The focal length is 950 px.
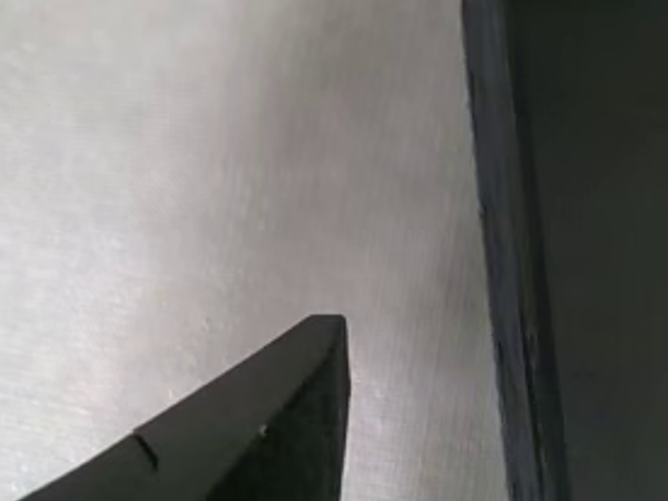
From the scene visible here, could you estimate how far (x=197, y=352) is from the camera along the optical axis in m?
0.167

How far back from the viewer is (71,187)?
169 millimetres

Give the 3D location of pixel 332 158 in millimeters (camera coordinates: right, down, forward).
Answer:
(0, -16, 170)

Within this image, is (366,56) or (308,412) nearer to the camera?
(308,412)

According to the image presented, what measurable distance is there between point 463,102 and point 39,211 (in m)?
0.076

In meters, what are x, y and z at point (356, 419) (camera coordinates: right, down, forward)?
(0.004, 0.029, 0.166)

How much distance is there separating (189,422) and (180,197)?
0.310 ft

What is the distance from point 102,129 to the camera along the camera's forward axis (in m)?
0.170

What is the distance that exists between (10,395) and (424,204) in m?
0.076

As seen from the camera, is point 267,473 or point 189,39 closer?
point 267,473

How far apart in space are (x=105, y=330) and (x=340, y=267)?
41 mm

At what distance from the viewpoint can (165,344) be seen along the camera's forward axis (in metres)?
0.167

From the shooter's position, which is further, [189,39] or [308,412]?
[189,39]

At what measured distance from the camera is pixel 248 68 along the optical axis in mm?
171

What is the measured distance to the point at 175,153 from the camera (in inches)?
6.67

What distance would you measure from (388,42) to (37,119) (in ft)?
0.204

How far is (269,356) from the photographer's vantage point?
3.67 inches

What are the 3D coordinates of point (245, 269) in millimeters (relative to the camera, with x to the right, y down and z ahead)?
(-15, 3, 168)

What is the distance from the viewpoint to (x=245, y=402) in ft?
0.269

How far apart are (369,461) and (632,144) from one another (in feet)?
0.239

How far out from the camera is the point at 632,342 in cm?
16.5
